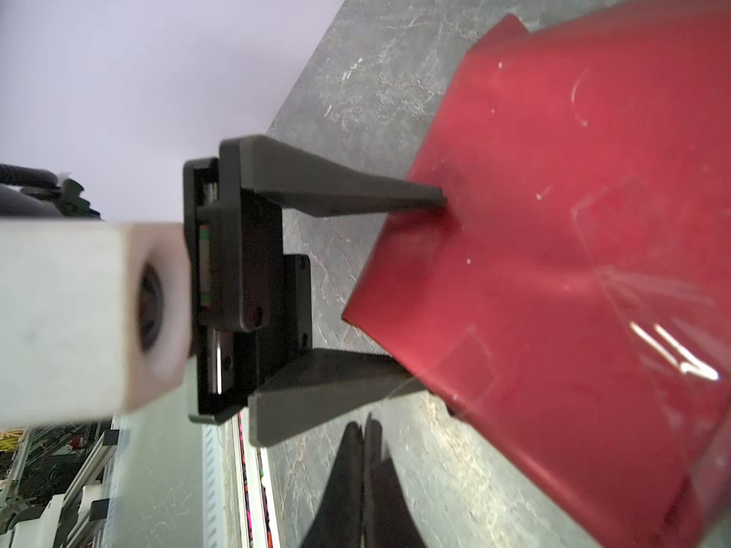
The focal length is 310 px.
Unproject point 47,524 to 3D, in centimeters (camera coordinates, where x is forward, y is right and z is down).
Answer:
(73.0, -74.9, 55.0)

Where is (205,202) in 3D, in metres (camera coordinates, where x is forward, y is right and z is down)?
(0.123, -0.065, -0.027)

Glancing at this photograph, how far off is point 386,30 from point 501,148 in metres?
0.327

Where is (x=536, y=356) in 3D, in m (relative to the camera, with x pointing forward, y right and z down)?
(0.092, 0.050, 0.022)

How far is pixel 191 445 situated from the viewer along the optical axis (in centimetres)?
41.5

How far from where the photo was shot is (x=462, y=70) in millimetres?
150

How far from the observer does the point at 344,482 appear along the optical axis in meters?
0.069

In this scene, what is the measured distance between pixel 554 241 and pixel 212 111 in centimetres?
60.1

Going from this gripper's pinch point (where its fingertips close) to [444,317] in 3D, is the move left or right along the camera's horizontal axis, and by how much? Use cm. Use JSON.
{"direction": "right", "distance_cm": 3.2}

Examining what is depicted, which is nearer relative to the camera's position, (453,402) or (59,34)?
(453,402)

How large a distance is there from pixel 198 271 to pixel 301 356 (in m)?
0.067

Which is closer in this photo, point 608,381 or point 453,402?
point 608,381

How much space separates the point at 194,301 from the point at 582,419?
13.1cm

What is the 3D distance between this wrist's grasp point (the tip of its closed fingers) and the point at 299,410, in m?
0.032

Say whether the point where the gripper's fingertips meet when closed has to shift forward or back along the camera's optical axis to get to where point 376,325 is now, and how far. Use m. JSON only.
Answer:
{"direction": "forward", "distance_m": 0.043}

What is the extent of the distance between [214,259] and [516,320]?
0.359 feet

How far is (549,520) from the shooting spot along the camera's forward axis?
0.146 meters

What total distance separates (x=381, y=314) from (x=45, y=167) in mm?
676

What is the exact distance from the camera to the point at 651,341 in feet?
0.251

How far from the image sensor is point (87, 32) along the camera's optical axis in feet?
1.371

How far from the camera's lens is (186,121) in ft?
1.727

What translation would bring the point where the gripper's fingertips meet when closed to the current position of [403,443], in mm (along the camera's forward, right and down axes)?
(110, 27, 56)

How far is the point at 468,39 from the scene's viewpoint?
26.2cm

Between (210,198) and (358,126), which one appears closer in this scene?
(210,198)

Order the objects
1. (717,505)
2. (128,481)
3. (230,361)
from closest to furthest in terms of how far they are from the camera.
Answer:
(717,505)
(230,361)
(128,481)

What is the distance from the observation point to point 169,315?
71mm

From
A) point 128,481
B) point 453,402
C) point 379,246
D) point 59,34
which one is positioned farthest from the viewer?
point 128,481
